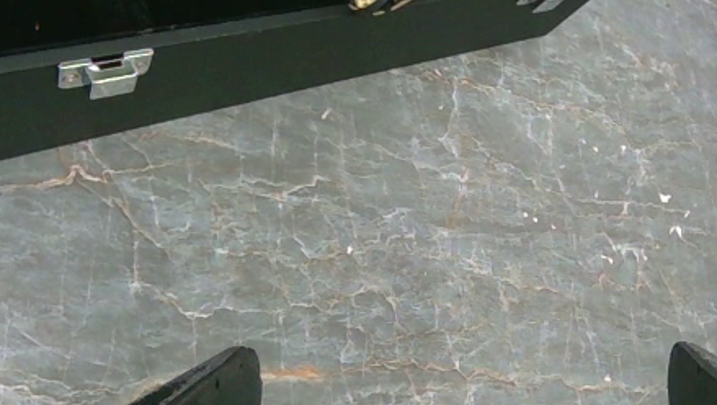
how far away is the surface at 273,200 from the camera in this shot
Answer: 35 cm
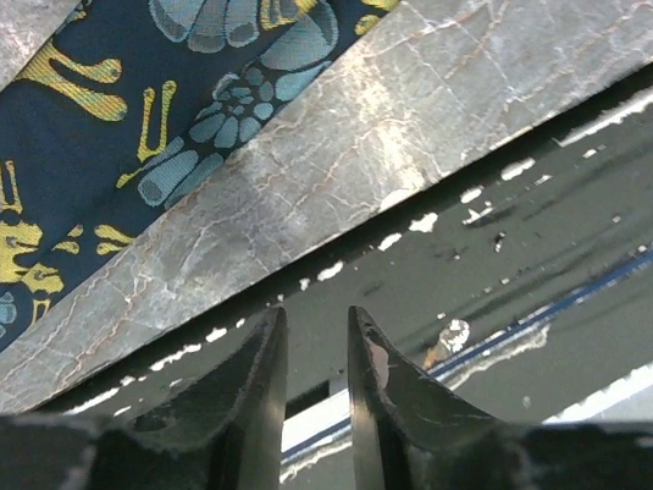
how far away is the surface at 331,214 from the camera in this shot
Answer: 16 cm
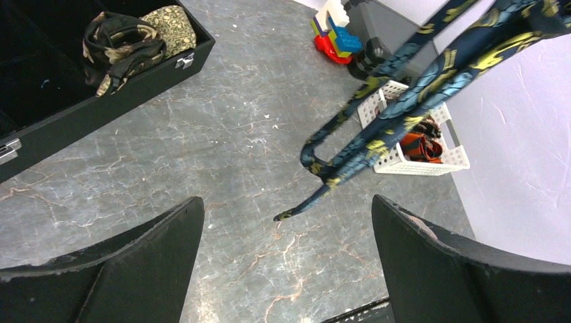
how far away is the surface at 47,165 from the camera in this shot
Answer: 32 cm
